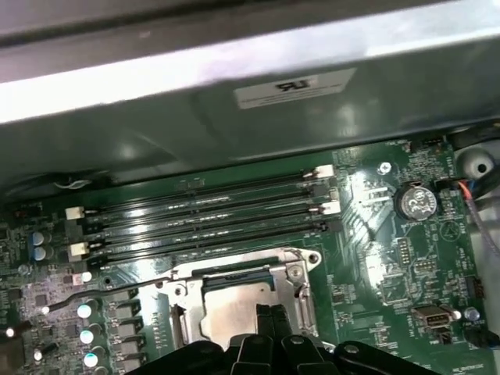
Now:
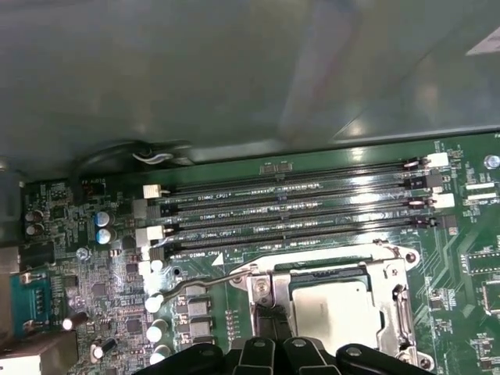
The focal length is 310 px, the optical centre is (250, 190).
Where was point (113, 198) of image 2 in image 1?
[49, 219]
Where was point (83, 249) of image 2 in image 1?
[24, 266]
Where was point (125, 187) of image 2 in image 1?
[59, 208]
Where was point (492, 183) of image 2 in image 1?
[385, 188]
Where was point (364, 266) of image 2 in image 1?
[268, 268]
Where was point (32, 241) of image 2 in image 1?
out of view
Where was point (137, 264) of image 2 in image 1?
[72, 276]
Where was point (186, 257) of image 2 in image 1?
[115, 267]
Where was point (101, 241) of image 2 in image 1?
[37, 258]
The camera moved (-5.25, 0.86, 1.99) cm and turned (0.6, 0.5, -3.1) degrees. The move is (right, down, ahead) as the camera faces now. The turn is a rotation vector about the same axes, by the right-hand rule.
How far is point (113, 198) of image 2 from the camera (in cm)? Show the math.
Match in image 1: (49, 219)
Lens distortion: small
Without the rotation = (49, 219) rotated by (-0.6, -0.5, 3.1) degrees = (44, 211)
Shift in x = 44 - 113 = -69 px
Pixels from centre = 44 - 250 = -206 px
Depth = (focal length * move right - pixels from centre * move ahead) / shift = (310 * (-5.25) - (-206) * 1.99) / (-69) = (-1627.5 - (-409.94)) / (-69) = -1217.56 / (-69) = 17.6 cm
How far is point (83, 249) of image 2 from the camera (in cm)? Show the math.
Match in image 1: (24, 266)
Lens distortion: small
Without the rotation = (24, 266) rotated by (-0.6, -0.5, 3.1) degrees = (15, 257)
Shift in x = 15 - 83 = -68 px
Pixels from centre = 15 - 250 = -235 px
Depth = (focal length * move right - pixels from centre * move ahead) / shift = (310 * (-5.25) - (-235) * 1.99) / (-68) = (-1627.5 - (-467.65)) / (-68) = -1159.85 / (-68) = 17.1 cm
